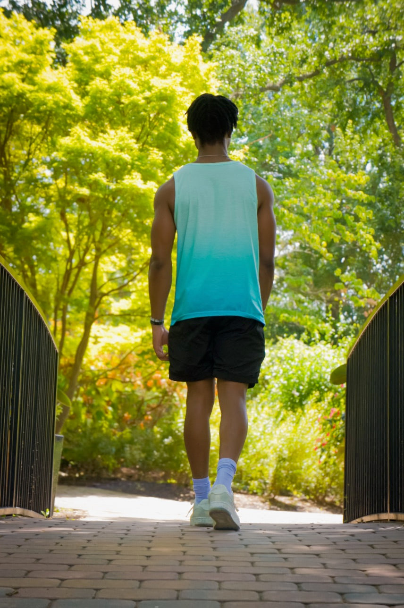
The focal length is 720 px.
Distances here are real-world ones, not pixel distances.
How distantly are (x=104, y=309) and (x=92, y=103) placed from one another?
13.3 ft

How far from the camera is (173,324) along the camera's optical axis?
3217 mm

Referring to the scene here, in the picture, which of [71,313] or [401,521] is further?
[71,313]

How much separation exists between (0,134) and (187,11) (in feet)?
26.7

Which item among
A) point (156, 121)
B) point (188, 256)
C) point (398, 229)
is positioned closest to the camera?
point (188, 256)

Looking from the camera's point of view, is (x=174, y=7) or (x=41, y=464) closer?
(x=41, y=464)

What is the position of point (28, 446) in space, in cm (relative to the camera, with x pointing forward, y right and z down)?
(462, -112, 92)

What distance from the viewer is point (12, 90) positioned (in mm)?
8289

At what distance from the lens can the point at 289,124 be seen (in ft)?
58.5

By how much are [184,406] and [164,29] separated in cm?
838

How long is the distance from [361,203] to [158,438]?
13960 millimetres

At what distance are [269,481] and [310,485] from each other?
1.91ft

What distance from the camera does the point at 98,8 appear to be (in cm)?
1462

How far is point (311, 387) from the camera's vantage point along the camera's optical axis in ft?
39.6

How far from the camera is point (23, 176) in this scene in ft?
30.0

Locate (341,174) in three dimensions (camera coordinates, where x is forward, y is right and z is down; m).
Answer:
(16.77, 3.28, -3.03)

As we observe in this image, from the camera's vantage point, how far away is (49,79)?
8492 mm

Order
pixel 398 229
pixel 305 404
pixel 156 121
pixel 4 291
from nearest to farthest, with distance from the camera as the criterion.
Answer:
pixel 4 291 → pixel 156 121 → pixel 305 404 → pixel 398 229

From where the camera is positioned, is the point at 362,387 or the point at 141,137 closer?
the point at 362,387

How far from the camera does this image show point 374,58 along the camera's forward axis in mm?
15453

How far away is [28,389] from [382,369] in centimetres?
222

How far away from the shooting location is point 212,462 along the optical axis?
35.4 ft

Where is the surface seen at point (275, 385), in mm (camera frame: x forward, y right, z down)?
(12836, 1324, 1459)
